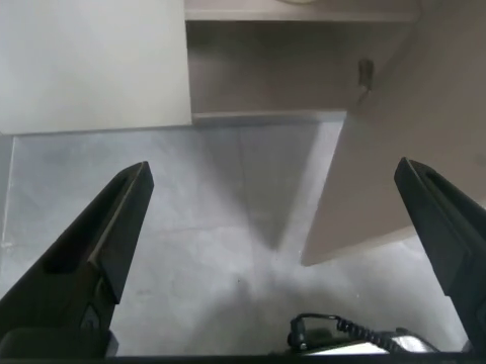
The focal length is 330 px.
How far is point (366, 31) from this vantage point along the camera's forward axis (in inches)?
28.89

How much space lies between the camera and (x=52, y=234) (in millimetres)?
750

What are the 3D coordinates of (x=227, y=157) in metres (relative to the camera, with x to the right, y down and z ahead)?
(-0.041, -0.066, 0.871)

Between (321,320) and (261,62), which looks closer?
(321,320)

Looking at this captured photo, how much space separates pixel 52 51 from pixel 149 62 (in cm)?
13.8

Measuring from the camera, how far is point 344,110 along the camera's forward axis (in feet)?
2.693

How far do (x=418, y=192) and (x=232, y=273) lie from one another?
68.9 centimetres

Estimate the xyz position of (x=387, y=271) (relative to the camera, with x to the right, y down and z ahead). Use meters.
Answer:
(0.359, 0.223, 0.807)

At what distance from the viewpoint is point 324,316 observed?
56.0cm

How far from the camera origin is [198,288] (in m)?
0.745

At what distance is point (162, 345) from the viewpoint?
27.40 inches

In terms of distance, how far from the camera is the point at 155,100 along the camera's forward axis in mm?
648

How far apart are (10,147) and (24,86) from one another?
0.960 ft

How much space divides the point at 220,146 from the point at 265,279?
36.0cm

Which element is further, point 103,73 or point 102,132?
point 102,132

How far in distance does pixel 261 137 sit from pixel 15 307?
0.850 metres

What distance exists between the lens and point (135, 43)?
497mm

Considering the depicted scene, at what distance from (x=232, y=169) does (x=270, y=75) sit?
0.257 m

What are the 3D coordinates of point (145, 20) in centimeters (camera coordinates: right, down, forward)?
(-13.5, -22.3, 45.9)

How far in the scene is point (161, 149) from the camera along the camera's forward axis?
0.851 m

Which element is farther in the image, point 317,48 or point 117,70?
point 317,48

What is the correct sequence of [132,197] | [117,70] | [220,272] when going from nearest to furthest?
[132,197], [117,70], [220,272]

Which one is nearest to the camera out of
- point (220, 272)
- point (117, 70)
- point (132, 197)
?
point (132, 197)
